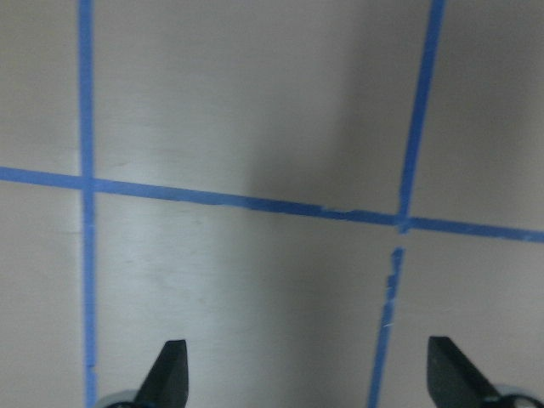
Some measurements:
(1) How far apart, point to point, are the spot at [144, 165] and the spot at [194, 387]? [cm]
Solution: About 19.1 centimetres.
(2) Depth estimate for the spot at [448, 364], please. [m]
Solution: Estimated at 0.127 metres.
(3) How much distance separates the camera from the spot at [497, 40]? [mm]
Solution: Looks like 284 millimetres.
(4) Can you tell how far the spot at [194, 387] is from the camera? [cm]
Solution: Depth: 33.4 centimetres.
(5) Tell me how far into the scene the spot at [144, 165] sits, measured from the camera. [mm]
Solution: That's 291 millimetres.
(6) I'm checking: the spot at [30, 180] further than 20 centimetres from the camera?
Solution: Yes.
